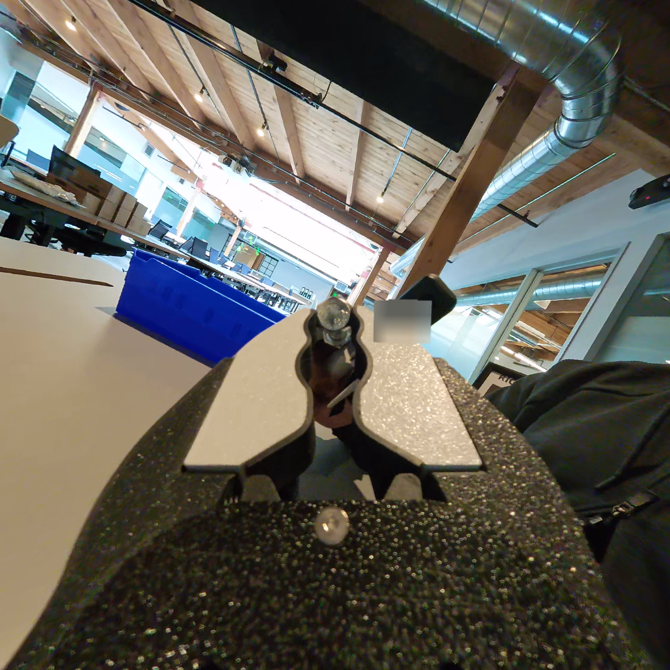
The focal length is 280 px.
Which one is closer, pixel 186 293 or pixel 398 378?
pixel 398 378

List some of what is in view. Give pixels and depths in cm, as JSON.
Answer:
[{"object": "silver bolt", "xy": [333, 312], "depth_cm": 13.1}, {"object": "grey table", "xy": [72, 399], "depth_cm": 22.1}, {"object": "blue bin", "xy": [188, 312], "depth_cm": 43.0}, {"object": "dark sleeve", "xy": [580, 417], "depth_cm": 33.8}, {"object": "hex nut", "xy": [335, 337], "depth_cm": 14.4}]

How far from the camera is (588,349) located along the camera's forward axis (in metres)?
1.932

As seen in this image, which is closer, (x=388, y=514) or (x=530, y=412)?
(x=388, y=514)

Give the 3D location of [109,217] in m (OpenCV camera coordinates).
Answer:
(-1.818, -0.946, 2.265)

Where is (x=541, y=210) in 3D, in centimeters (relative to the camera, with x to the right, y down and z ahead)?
(244.3, -147.5, 333.2)

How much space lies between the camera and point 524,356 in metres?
4.296

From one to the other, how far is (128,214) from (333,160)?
3619 millimetres

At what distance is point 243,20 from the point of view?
2.049m

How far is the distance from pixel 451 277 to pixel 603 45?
3.673 meters

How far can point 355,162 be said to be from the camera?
14.185 ft

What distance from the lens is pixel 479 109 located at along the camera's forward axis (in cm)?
197.9

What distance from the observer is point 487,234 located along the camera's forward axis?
433.3 cm

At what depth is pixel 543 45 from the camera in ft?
4.663

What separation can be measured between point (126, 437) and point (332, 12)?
2901mm

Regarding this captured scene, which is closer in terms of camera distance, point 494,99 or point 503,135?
point 503,135

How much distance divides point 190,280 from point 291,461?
1.381 ft

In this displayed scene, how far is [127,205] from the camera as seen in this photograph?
236.0 centimetres
